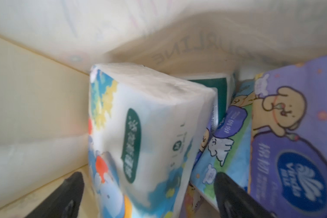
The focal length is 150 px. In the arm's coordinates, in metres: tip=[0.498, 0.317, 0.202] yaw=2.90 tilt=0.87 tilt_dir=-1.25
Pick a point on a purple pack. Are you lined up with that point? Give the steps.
Purple pack: pixel (304, 144)
Where the gripper would land if lowered vertically: (148, 178)
Gap right in the picture ~ 0.083 m
Gap up in the picture ~ 0.022 m
Picture right, in the arm's axes = (cos(yaw), sin(yaw)) = (cos(2.90), sin(2.90)) = (-0.971, 0.239)
Picture up, in the arm's axes = (-sin(yaw), cos(yaw)) = (-0.239, -0.971)
Move = gap right * picture right + gap up * picture up = 0.083 * (-0.971, 0.239) + 0.022 * (-0.239, -0.971) = (-0.086, -0.002) m
Goal = tip + move = (0.498, 0.317) + (-0.086, -0.002) = (0.412, 0.315) m
Distance to move = sqrt((-0.086)**2 + (-0.002)**2) = 0.086 m
Lined up (within 0.02 m)? 0.086 >= 0.02, so no
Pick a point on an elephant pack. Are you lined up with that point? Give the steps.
Elephant pack: pixel (142, 135)
Where the gripper would land if lowered vertically: (148, 178)
Gap right in the picture ~ 0.010 m (measured parallel to the ground, though from here the point appears left of the landing spot)
Gap up in the picture ~ 0.025 m
Picture right, in the arm's axes = (cos(yaw), sin(yaw)) = (cos(2.90), sin(2.90)) = (-0.971, 0.239)
Picture up, in the arm's axes = (-sin(yaw), cos(yaw)) = (-0.239, -0.971)
Move = gap right * picture right + gap up * picture up = 0.010 * (-0.971, 0.239) + 0.025 * (-0.239, -0.971) = (-0.016, -0.022) m
Goal = tip + move = (0.498, 0.317) + (-0.016, -0.022) = (0.482, 0.295) m
Distance to move = sqrt((-0.016)**2 + (-0.022)**2) = 0.027 m
Lined up (within 0.02 m)? 0.027 >= 0.02, so no
